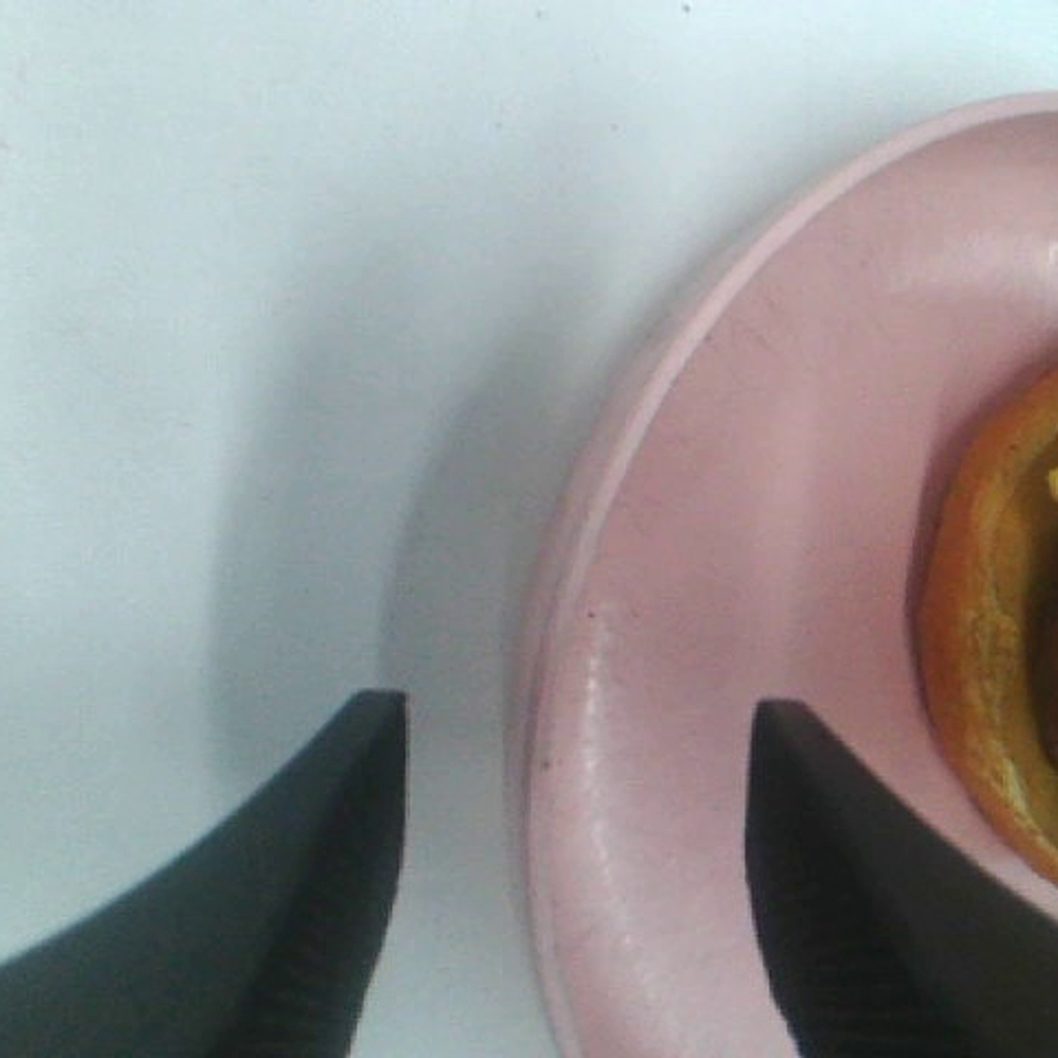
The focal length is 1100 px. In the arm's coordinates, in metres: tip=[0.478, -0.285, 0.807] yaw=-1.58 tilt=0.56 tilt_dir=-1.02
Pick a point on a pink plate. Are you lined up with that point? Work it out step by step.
Pink plate: pixel (768, 554)
Spot straight below the gripper: (444, 685)
Offset right in the picture ≈ 0.054 m
Offset up in the picture ≈ 0.016 m
Picture right, in the arm's axes = (cos(yaw), sin(yaw)) = (cos(-1.58), sin(-1.58)) = (-0.009, -1.000)
Picture up, in the arm's axes = (-sin(yaw), cos(yaw)) = (1.000, -0.009)
Move = offset right · picture right + offset up · picture up = 0.054 · (-0.009, -1.000) + 0.016 · (1.000, -0.009) = (0.016, -0.054) m
Target = tip + move = (0.478, -0.285) + (0.016, -0.054) = (0.494, -0.339) m
Distance to move = √(0.016² + (-0.054)²) = 0.056 m
Lined up (within 0.02 m)? 0.056 ≥ 0.02, so no
